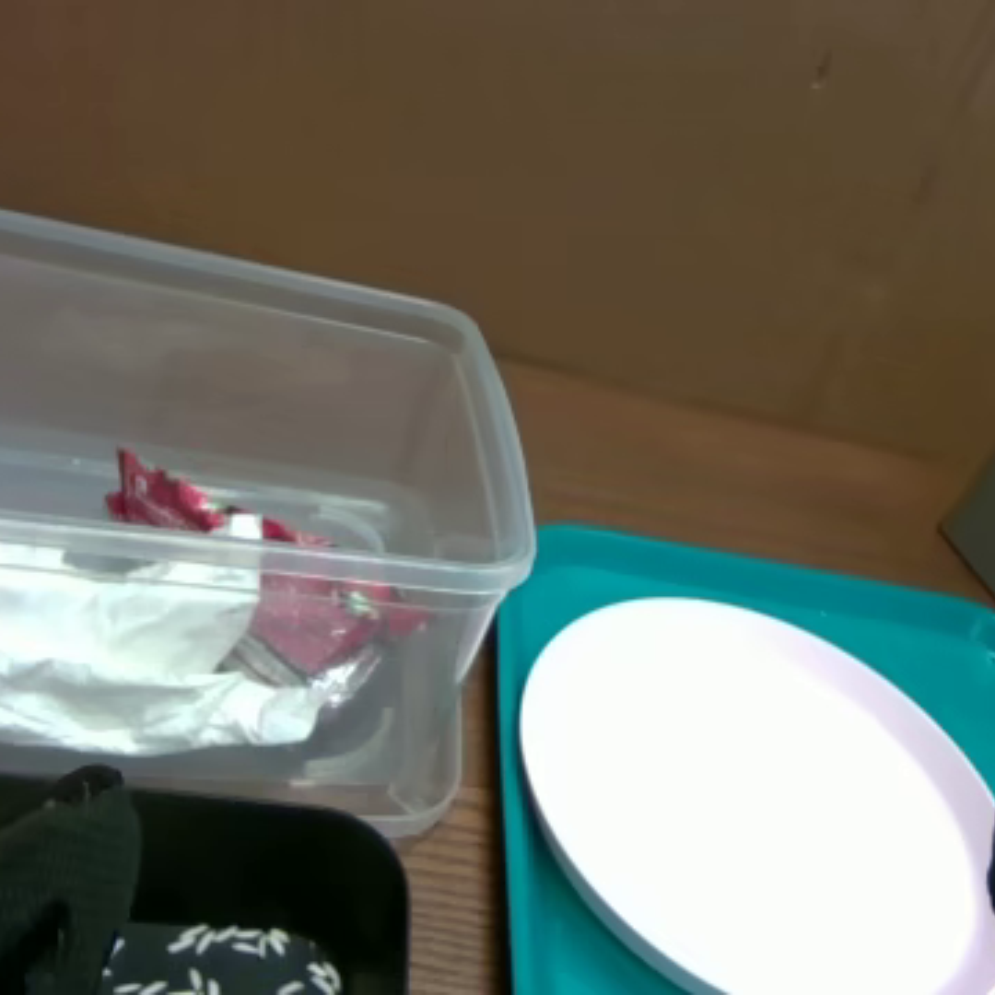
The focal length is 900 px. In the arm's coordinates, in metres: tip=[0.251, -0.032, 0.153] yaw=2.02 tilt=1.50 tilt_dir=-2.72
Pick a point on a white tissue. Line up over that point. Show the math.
White tissue: at (29, 650)
Going straight down, the gripper lands: below the image
Offset right in the image ~ -0.117 m
Offset up in the image ~ 0.126 m
Image right, in the arm's axes = (cos(yaw), sin(yaw)) = (cos(2.02), sin(2.02)) = (-0.434, 0.901)
Image up, in the arm's axes = (-sin(yaw), cos(yaw)) = (-0.901, -0.434)
Move = offset right * image right + offset up * image up = -0.117 * (-0.434, 0.901) + 0.126 * (-0.901, -0.434) = (-0.063, -0.160) m
Goal = tip + move = (0.251, -0.032) + (-0.063, -0.160) = (0.188, -0.192) m
Length of the move = sqrt((-0.063)**2 + (-0.160)**2) = 0.172 m
Already lined up (within 0.02 m)? 0.172 >= 0.02, so no
